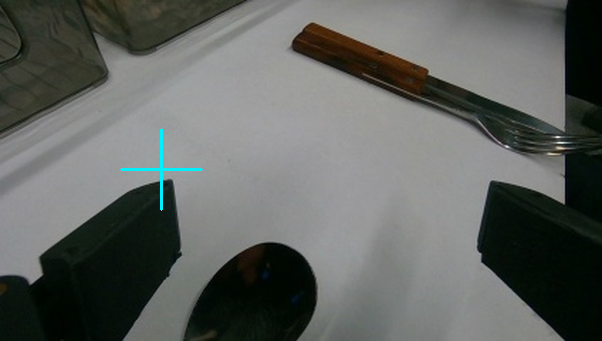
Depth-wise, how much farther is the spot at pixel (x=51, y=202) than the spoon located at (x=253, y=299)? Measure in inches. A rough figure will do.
1
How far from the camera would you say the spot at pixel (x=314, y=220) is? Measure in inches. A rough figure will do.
6
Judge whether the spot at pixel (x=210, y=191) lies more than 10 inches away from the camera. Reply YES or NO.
NO
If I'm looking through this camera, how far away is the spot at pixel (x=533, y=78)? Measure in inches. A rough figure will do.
10
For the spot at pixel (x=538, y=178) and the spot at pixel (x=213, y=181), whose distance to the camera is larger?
spot at pixel (x=538, y=178)
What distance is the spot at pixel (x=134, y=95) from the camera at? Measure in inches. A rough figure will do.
7
